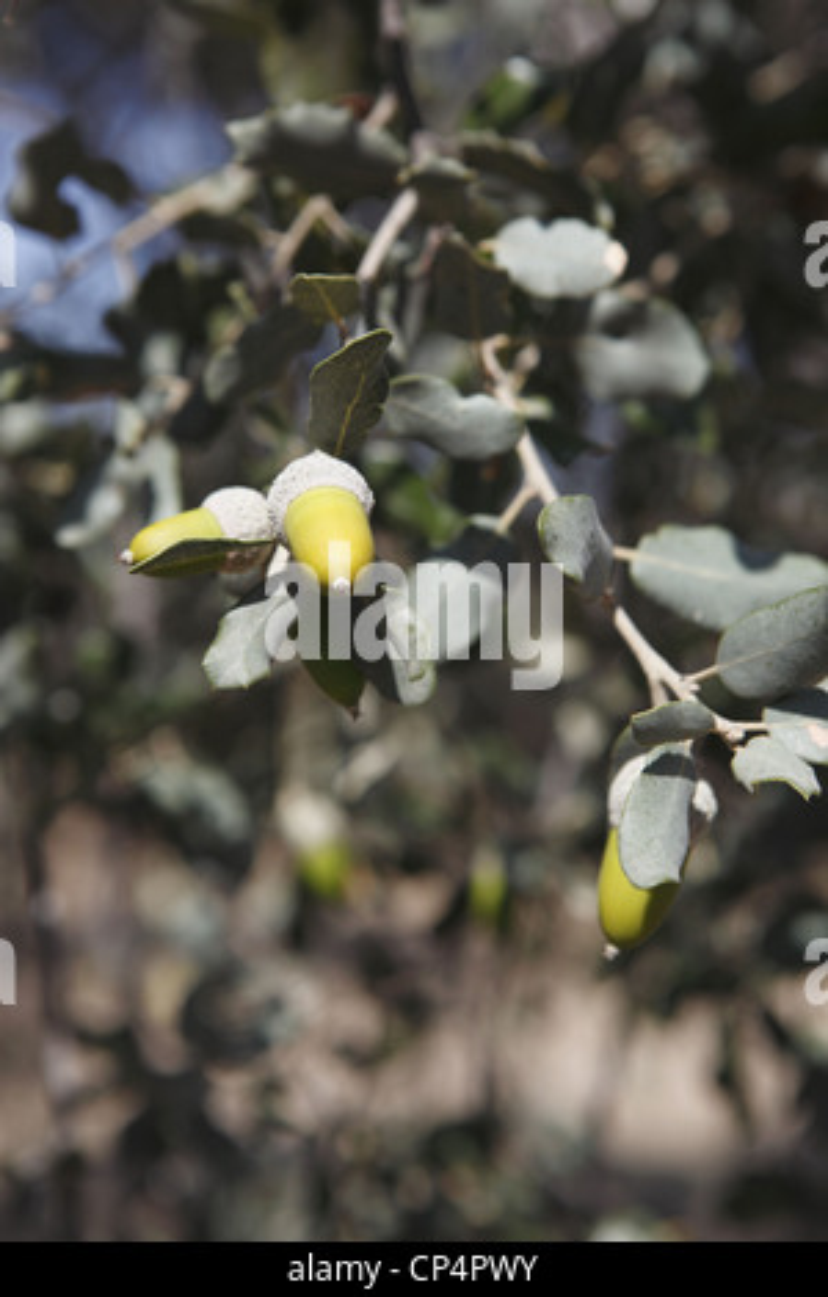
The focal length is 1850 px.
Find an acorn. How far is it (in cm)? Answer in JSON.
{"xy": [614, 881], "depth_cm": 29.0}
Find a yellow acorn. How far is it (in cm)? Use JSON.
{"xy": [205, 536], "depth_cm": 28.4}
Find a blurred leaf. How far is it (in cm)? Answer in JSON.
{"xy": [318, 150], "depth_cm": 36.1}
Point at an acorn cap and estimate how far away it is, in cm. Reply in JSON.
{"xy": [310, 481], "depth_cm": 28.4}
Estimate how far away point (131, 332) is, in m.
0.427
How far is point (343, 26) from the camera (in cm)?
43.1
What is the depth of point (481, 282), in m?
0.351
